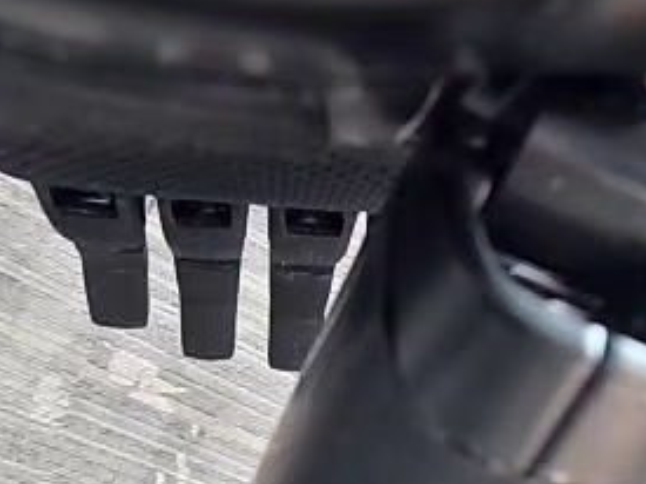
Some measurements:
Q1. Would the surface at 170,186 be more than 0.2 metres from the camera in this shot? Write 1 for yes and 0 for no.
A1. 0

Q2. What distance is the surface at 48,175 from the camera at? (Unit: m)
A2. 0.084 metres.

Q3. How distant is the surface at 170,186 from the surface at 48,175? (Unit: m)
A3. 0.014 metres.

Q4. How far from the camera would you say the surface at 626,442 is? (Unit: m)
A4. 0.051 metres.

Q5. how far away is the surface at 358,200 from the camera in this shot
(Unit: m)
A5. 0.085 metres.

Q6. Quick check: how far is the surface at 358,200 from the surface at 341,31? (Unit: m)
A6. 0.036 metres.

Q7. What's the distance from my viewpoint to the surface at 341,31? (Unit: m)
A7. 0.051 metres.

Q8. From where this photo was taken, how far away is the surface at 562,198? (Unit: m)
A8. 0.055 metres.

